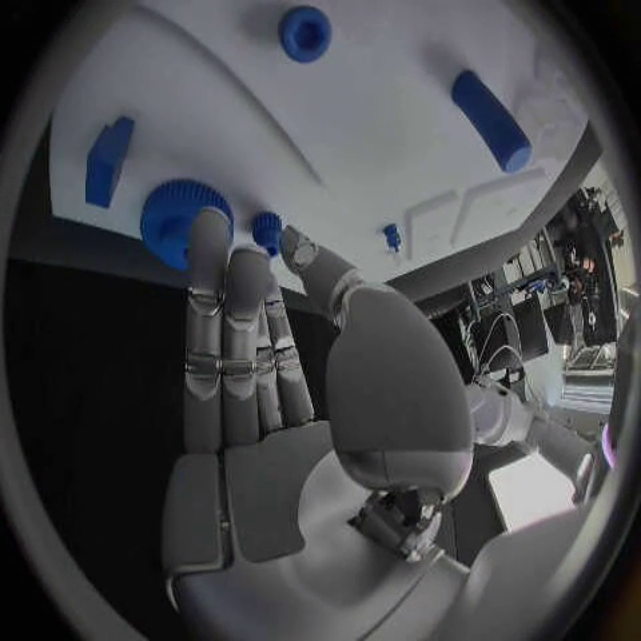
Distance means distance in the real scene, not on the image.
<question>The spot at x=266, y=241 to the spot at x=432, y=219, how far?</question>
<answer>14.9 centimeters.</answer>
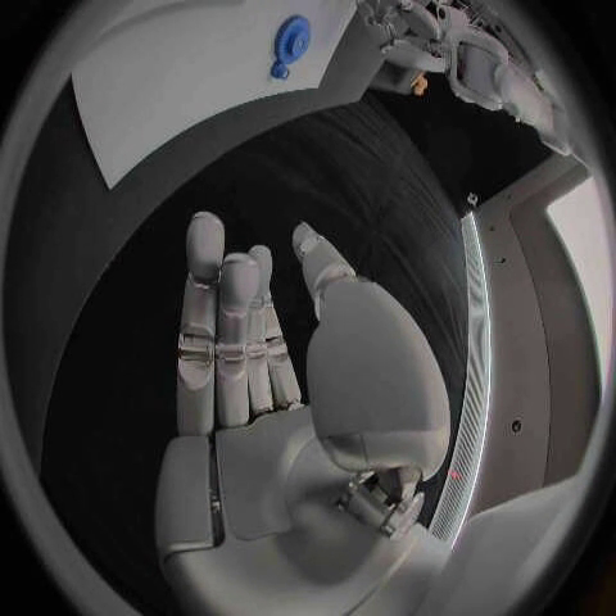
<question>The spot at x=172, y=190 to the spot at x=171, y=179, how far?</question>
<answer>1.8 centimeters.</answer>
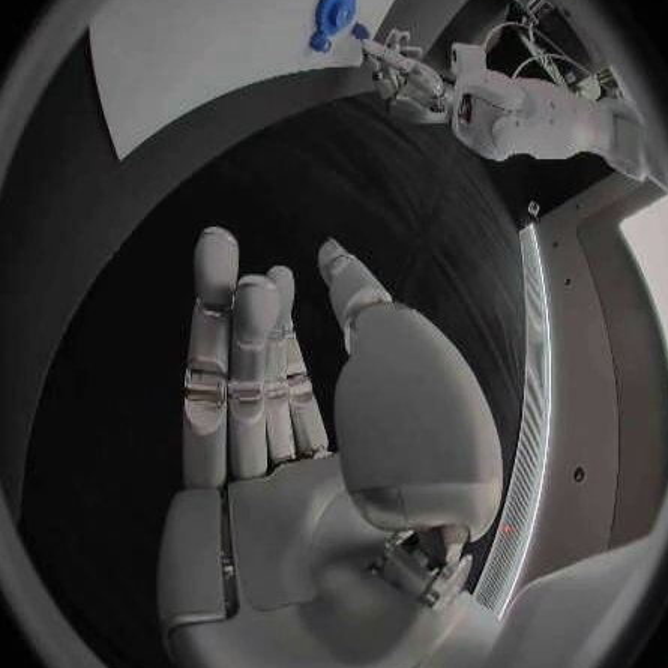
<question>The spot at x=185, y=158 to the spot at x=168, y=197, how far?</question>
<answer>4.0 centimeters.</answer>
